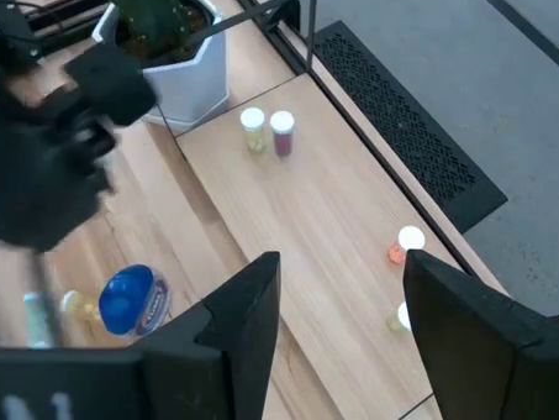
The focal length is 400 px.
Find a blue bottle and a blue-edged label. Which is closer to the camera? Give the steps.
Blue bottle: pixel (135, 295), depth ≈ 38.7 cm
Blue-edged label: pixel (157, 306), depth ≈ 43.0 cm
Comparison: 38.7 < 43.0
Closer: blue bottle
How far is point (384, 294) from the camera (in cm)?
43.5
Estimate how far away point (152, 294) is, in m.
0.412
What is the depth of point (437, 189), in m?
0.838
